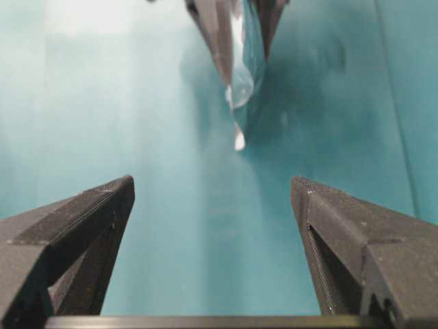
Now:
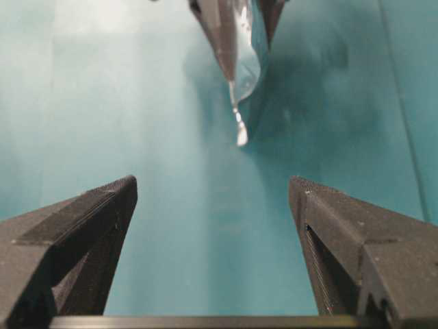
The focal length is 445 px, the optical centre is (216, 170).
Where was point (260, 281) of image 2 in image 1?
[256, 283]
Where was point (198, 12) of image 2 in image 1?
[196, 15]
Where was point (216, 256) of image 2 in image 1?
[212, 259]
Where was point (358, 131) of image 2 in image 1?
[354, 134]
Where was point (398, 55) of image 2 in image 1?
[394, 57]
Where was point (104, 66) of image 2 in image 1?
[99, 67]
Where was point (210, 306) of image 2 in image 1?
[206, 308]
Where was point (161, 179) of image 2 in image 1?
[157, 181]
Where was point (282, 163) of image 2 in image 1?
[278, 165]
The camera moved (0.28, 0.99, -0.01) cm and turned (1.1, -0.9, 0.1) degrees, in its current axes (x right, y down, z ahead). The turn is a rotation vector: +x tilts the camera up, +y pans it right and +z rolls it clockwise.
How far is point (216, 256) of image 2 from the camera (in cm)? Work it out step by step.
Same point in image 1: (212, 259)
Lens distortion: small
Corrected for the turn = (212, 259) rotated by (-1.1, 0.9, -0.1) degrees = (219, 268)
Parallax in y = 268 − 256 = 12 px
Pixels from centre = 268 − 170 = 98 px
Depth = (focal length × move down − pixels from centre × move ahead) ÷ parallax = (445 × 0.99 − 98 × (-0.01)) ÷ 12 = (440.55 − (-0.98)) ÷ 12 = 441.53 ÷ 12 = 36.8 cm
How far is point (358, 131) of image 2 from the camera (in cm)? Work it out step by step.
Same point in image 1: (354, 134)
Lens distortion: small
Corrected for the turn = (354, 134) rotated by (-1.1, 0.9, -0.1) degrees = (361, 142)
Parallax in y = 142 − 131 = 11 px
Pixels from centre = 142 − 170 = -28 px
Depth = (focal length × move down − pixels from centre × move ahead) ÷ parallax = (445 × 0.99 − (-28) × (-0.01)) ÷ 11 = (440.55 − 0.28) ÷ 11 = 440.27 ÷ 11 = 40.0 cm
